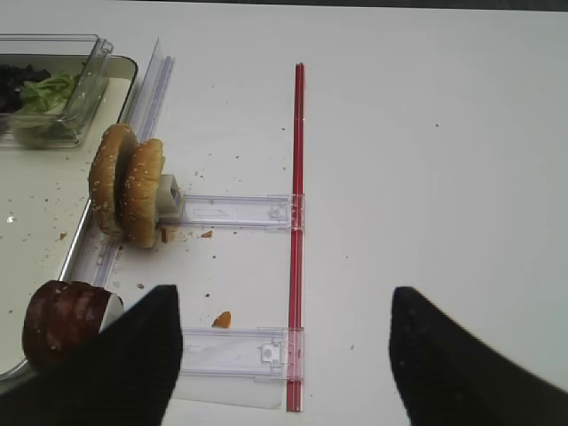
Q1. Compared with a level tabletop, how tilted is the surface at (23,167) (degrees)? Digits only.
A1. 1

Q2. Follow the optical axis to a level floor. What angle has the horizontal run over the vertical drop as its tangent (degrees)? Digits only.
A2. 35

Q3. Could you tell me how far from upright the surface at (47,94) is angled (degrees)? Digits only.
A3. 83

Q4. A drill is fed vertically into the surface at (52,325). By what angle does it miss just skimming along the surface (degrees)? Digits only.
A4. 75

